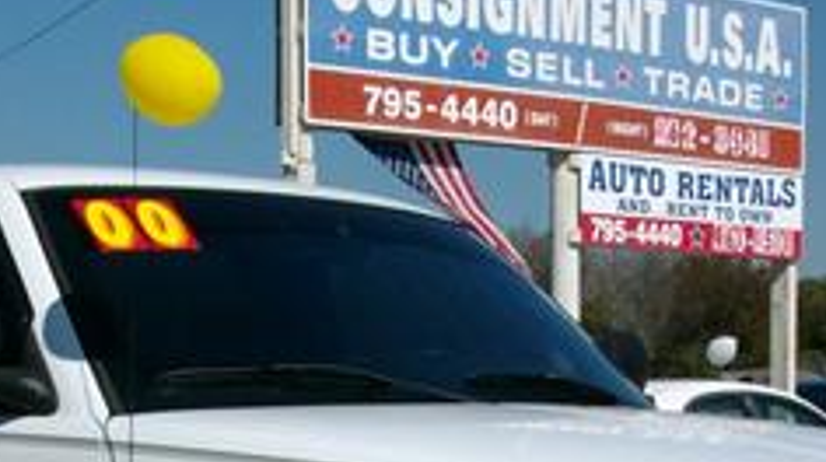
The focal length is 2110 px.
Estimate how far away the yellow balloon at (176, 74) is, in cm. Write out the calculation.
Opposite edges: (118, 79), (224, 79)
Actual size: about 26.0 cm
Size in pixels = 224 - 118 = 106 px
Distance from the camera = focal length * actual size / size in pixels = 2110 * 26.0 / 106 = 517.5 cm
